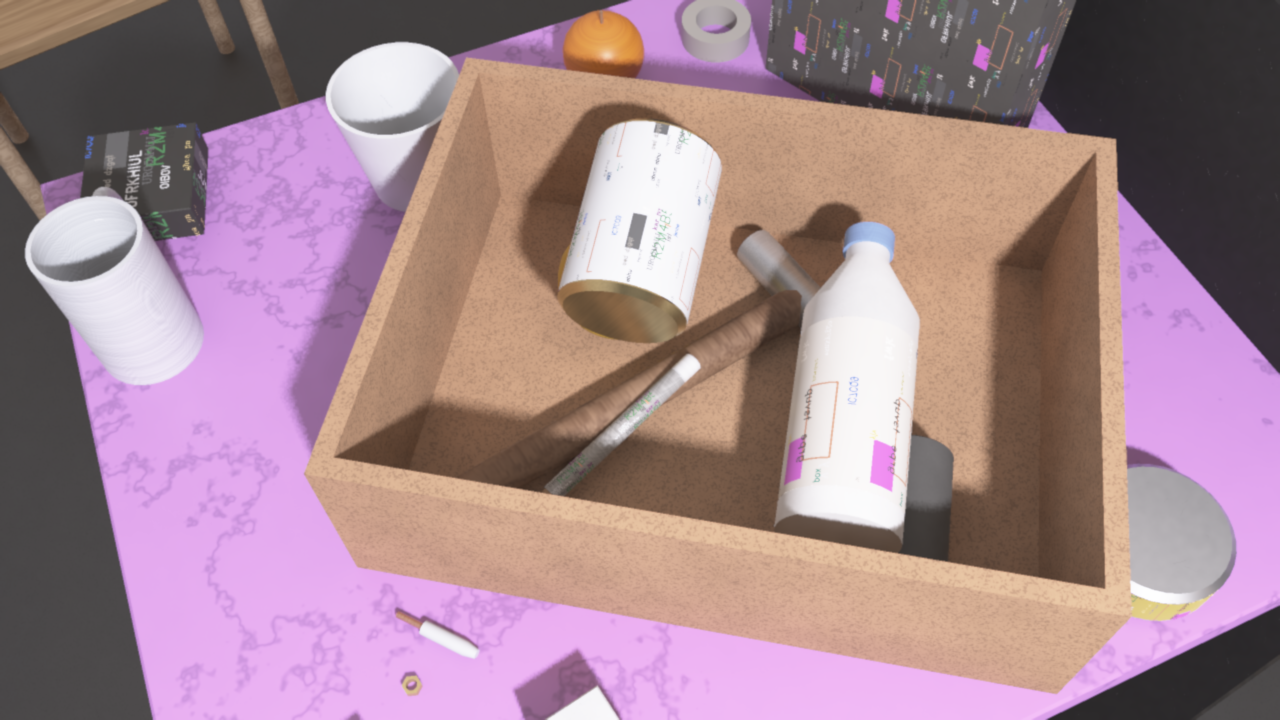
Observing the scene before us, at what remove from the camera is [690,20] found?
89.8 centimetres

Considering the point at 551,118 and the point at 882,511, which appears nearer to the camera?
the point at 882,511

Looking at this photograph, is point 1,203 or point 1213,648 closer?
point 1213,648

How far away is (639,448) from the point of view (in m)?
0.714

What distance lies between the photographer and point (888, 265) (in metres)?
0.681

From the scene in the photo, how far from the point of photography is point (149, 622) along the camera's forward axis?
66.3 cm

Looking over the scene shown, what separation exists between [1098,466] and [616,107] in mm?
357

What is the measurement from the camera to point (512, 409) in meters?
0.731

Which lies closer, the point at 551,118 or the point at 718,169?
the point at 718,169

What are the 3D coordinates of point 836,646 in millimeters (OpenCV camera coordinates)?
(108, 157, 635)

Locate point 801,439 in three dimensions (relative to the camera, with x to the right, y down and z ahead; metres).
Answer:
(0.086, 0.042, 0.617)

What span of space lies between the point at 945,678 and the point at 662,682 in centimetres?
15.6

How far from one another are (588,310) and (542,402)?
109 millimetres

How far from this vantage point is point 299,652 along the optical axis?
652 mm

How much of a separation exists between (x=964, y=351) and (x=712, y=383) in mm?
165

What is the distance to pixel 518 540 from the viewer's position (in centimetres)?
59.6

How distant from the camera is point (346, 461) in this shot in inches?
22.87

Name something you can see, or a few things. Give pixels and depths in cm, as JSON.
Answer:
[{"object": "can", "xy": [1175, 543], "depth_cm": 64.0}]
